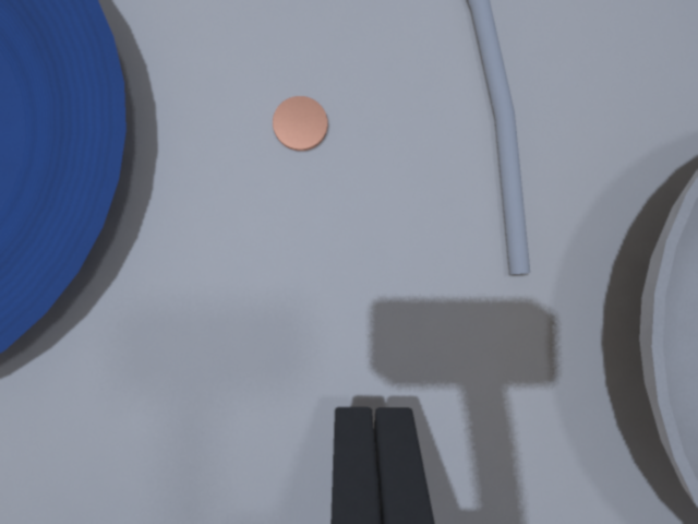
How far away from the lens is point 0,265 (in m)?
0.124

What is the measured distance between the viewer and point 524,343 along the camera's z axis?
0.139 metres

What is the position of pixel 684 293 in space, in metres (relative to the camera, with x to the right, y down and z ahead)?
(0.118, 0.011, 0.139)

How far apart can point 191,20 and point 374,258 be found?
0.356 feet

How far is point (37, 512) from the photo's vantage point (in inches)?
5.10

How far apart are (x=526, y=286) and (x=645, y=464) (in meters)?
0.075

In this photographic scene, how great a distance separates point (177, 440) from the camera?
13.3 cm

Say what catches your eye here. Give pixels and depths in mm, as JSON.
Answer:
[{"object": "coin", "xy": [300, 123], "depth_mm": 139}]

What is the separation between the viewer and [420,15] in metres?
0.146

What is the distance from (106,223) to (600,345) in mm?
180

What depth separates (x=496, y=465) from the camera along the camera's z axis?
136mm

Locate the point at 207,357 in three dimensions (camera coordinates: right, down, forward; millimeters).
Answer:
(-49, 33, 135)

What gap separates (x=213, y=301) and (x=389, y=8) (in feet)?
0.409

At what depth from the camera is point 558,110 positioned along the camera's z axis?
0.145m

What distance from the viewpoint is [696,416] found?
0.133m
